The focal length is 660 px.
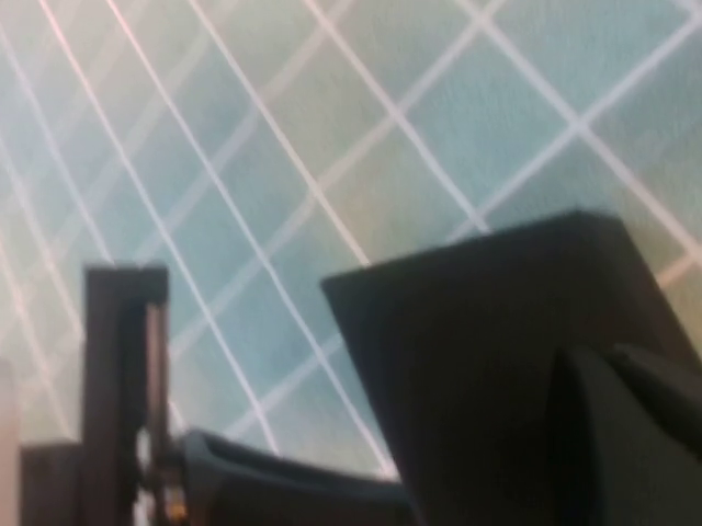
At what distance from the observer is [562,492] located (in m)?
0.108

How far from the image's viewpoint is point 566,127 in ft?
0.631

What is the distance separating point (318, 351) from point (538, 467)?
0.116 m

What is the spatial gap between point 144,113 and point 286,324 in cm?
12.8

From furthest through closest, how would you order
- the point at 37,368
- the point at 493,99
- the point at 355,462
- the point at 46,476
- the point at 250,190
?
the point at 37,368, the point at 250,190, the point at 355,462, the point at 493,99, the point at 46,476

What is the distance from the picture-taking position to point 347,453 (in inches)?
9.20

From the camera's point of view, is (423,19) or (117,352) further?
(423,19)

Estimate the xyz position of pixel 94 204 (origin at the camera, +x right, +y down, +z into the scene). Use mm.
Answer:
(-120, -32, 323)

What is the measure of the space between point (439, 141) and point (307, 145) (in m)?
0.055

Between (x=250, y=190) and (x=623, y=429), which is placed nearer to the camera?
(x=623, y=429)

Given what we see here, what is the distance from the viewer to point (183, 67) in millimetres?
290

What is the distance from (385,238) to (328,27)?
0.271 ft

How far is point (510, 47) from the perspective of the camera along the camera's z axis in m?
0.203

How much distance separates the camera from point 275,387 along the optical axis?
9.97 inches

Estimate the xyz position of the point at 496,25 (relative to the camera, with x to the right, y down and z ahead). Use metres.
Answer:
(0.048, -0.076, 0.206)

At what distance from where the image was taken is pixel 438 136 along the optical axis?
21.6 cm

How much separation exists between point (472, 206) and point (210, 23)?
14.7cm

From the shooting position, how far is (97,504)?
13.2cm

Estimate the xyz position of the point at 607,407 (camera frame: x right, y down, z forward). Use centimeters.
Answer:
(3.8, 1.9, 9.4)

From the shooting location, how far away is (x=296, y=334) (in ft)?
0.814

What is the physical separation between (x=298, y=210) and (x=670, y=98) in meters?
0.128

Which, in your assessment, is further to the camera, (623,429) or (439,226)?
(439,226)

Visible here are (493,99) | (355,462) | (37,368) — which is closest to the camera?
(493,99)
